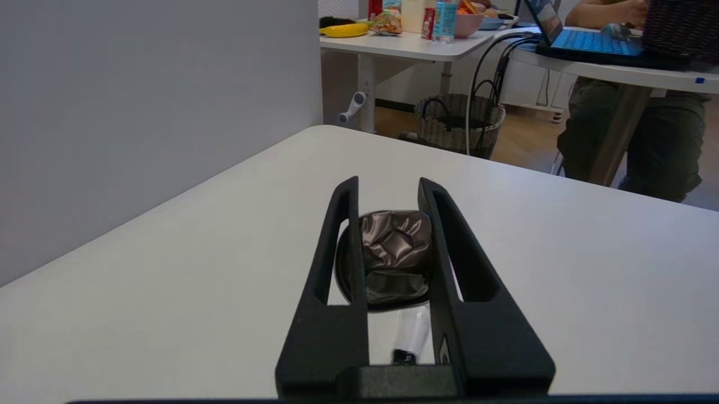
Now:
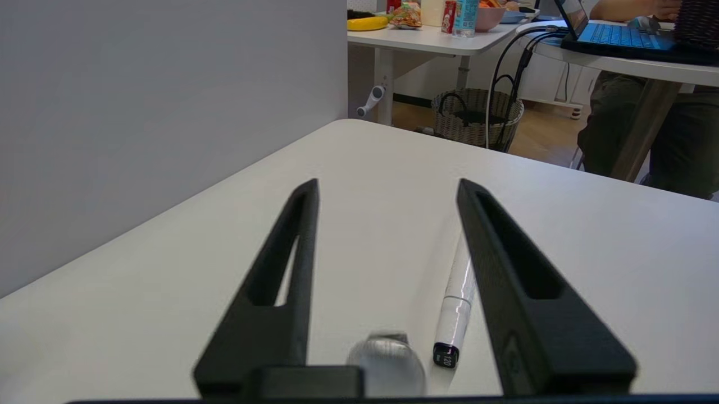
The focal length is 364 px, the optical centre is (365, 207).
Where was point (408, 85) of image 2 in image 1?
[393, 91]
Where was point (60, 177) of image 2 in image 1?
[11, 187]
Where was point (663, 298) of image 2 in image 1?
[624, 298]
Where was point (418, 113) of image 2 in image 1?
[403, 118]
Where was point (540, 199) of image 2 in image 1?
[509, 202]
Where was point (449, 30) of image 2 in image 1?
[429, 36]
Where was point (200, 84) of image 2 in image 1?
[165, 91]
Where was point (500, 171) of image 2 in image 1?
[476, 176]
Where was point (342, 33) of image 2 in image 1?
[315, 39]
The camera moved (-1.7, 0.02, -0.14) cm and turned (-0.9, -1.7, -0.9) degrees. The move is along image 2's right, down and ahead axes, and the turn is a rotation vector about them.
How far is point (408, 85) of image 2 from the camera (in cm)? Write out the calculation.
Match in image 1: (393, 91)
Lens distortion: small
Without the rotation = (393, 91) rotated by (0.9, 1.7, 0.9) degrees = (406, 85)
Parallax in x = 406 - 408 = -2 px, too small to triangulate
Estimated depth ~ 242.1 cm
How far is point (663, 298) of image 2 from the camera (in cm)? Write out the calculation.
Match in image 1: (624, 298)
Lens distortion: small
Without the rotation = (624, 298) rotated by (0.9, 1.7, 0.9) degrees = (638, 298)
Parallax in x = 638 - 663 = -25 px
Pixels from centre = 638 - 365 = 273 px
Depth = (focal length * move right - pixels from centre * move ahead) / parallax = (364 * (-1.7) - 273 * (-0.14)) / (-25) = (-618.8 - (-38.22)) / (-25) = -580.58 / (-25) = 23.2 cm
